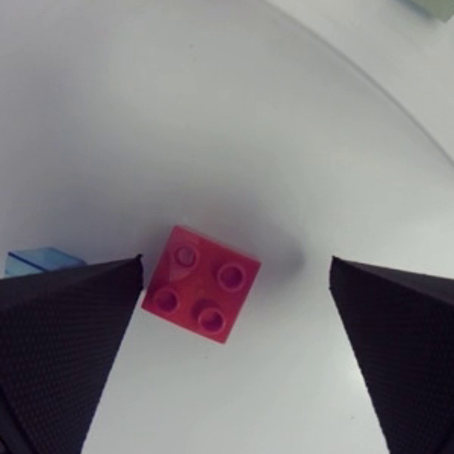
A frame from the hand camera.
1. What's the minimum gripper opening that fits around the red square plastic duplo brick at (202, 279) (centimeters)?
3
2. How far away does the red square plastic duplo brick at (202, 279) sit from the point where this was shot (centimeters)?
11
